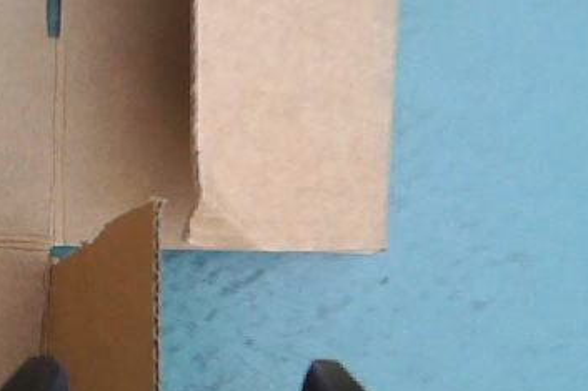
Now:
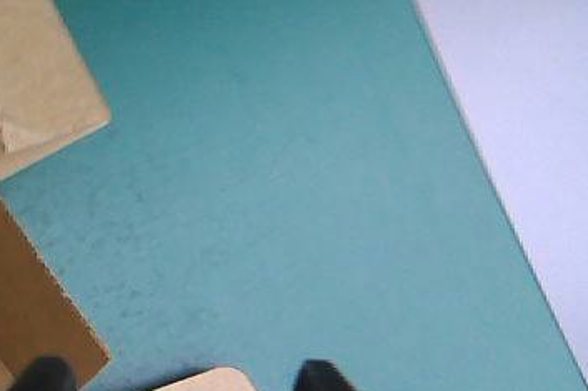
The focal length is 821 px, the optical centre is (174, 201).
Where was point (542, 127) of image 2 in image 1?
out of view
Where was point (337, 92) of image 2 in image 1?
out of view
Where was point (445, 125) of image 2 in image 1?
out of view
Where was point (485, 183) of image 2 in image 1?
out of view
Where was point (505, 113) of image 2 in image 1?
out of view
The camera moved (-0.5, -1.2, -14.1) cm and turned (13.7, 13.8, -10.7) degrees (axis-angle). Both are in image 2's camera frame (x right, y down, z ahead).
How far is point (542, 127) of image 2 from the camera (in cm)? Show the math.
Match in image 1: out of view, so can't triangulate
Depth by eye ≈ 155.1 cm
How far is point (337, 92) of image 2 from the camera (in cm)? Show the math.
Match in image 1: out of view, so can't triangulate
Depth by eye ≈ 48.0 cm
